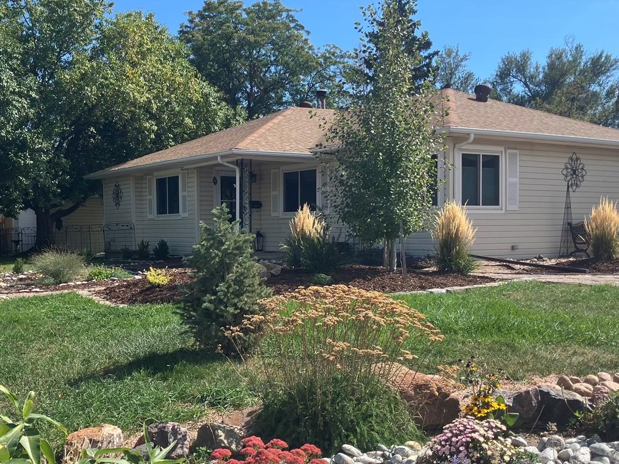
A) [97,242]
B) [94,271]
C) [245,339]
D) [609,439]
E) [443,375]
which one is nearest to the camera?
[609,439]

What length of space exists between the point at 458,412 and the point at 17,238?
888 inches

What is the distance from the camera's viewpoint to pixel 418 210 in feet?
36.5

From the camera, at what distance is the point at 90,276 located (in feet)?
40.2

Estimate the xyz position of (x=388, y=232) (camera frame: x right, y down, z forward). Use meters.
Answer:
(1.31, 0.02, 11.07)

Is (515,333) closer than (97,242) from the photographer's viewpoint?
Yes

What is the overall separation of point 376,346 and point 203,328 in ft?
6.57

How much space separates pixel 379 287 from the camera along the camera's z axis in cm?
966

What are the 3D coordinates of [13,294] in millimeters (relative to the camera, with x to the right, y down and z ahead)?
(-4763, 1002, 10555)

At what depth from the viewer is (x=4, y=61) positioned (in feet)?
60.3

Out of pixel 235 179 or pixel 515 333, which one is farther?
pixel 235 179

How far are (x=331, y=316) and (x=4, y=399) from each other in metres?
2.54

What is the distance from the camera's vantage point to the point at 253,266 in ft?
18.6

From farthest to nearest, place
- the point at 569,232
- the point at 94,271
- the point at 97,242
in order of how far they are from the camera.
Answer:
the point at 97,242
the point at 569,232
the point at 94,271

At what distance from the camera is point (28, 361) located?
574cm

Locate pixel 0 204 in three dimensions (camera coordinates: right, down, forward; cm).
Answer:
(-908, -81, 1928)

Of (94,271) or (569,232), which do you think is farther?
(569,232)

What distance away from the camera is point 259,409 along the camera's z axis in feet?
13.5

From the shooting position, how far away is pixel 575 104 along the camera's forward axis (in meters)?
36.2

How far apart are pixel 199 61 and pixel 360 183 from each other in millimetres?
22235

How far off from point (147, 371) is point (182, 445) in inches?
70.5

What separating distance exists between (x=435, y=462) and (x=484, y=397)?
0.61m

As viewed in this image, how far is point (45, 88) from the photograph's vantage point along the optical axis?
68.1 ft
